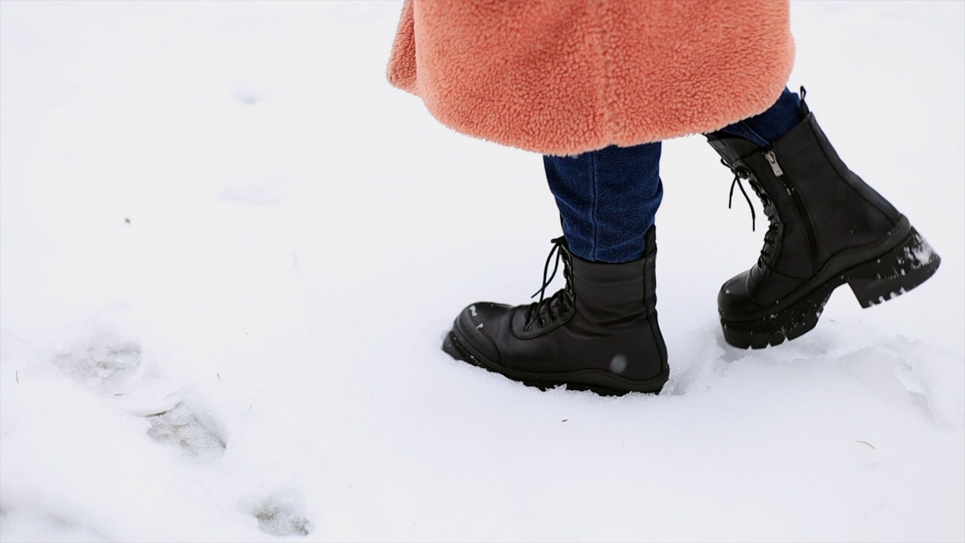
(1) Is the boot sole at (564,378) more in the foreground than point (377,142)?
1: No
2: Yes
Solution: 2: Yes
(2) From the camera, how far is the boot toe cap at (481,327)?
1: 1.3 meters
2: 0.7 meters
Solution: 1: 1.3 meters
(3) Find the distance between the laced ankle boot at (813,239) and the camera.
1: 0.3 meters
2: 0.6 meters
3: 1.2 meters
Solution: 3: 1.2 meters
(4) Determine whether point (238,141) is located at a distance greater than 1.3 meters from the camera.
1: No
2: Yes
Solution: 2: Yes
(5) At what distance from the camera does point (654,50) appear?
1: 0.5 meters
2: 1.8 meters
3: 0.9 meters
Solution: 3: 0.9 meters
(6) Let me know the depth of point (427,248).
1: 0.8 meters
2: 1.5 meters
Solution: 2: 1.5 meters
